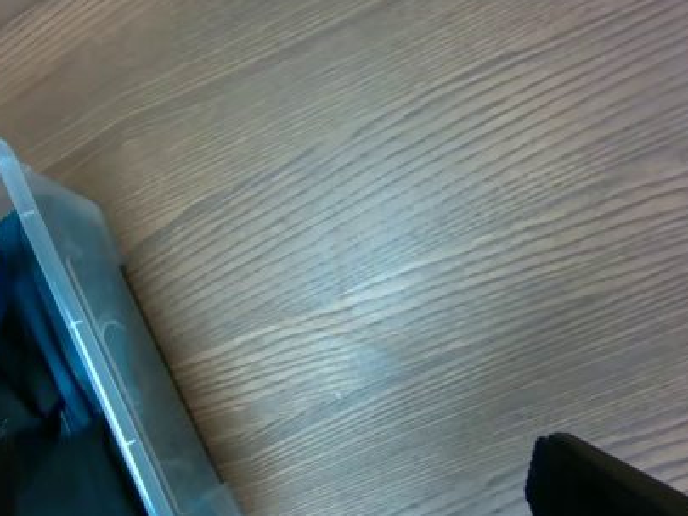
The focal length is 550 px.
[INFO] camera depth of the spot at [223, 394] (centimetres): 44.6
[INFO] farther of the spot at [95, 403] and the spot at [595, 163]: spot at [595, 163]
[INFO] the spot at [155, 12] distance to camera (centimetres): 48.2
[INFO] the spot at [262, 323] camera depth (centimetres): 44.6
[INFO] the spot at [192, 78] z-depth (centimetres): 47.2
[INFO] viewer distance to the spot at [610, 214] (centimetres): 42.0
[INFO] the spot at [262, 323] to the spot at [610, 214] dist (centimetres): 27.1
